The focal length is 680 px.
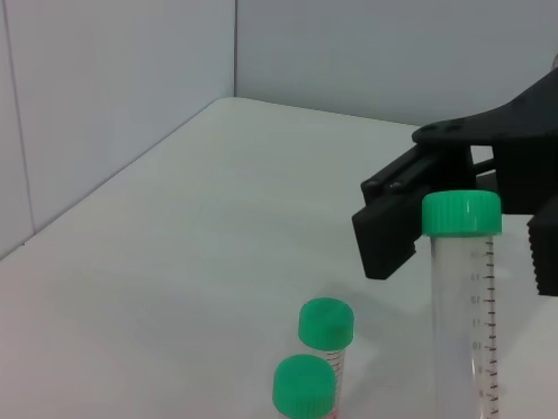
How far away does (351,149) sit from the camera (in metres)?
0.705

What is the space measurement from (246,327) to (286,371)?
0.694ft

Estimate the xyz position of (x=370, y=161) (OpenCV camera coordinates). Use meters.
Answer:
(0.091, -0.048, 0.679)

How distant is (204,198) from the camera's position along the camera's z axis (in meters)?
0.586

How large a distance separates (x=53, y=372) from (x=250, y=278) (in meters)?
0.148

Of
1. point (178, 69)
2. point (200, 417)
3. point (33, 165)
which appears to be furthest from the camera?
point (178, 69)

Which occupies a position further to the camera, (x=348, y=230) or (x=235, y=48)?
(x=235, y=48)

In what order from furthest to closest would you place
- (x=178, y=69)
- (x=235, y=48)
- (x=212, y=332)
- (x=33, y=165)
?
(x=235, y=48)
(x=178, y=69)
(x=33, y=165)
(x=212, y=332)

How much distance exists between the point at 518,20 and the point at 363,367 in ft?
1.514

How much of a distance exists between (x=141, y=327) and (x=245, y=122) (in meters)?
0.365

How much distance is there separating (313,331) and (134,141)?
0.422 m

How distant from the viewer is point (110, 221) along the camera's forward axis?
543mm

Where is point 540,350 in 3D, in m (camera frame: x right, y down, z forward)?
(0.167, 0.090, 0.434)

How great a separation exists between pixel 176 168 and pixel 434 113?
0.316 metres

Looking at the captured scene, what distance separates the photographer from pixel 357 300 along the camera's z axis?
0.470m

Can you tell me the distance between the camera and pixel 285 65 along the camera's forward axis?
80.8 centimetres

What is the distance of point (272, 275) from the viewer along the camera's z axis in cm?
49.1

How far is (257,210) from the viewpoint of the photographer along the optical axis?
576mm

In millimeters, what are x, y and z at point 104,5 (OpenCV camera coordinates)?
(-136, -160, 545)

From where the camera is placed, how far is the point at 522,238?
1.842 feet

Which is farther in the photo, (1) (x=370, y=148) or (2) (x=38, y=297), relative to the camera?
(1) (x=370, y=148)

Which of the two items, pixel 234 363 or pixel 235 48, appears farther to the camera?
pixel 235 48

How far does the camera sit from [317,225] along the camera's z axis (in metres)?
0.559
